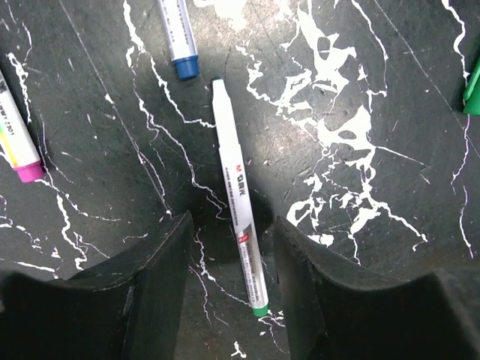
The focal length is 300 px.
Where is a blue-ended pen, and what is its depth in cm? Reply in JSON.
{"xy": [177, 34], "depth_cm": 11.2}
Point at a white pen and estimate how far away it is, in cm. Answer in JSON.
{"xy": [230, 150], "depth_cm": 13.3}
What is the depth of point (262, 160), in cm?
14.4
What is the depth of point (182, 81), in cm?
12.7
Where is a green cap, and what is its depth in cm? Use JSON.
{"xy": [260, 311], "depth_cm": 16.8}
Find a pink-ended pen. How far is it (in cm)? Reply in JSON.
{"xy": [20, 151], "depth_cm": 12.0}
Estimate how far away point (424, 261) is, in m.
0.180
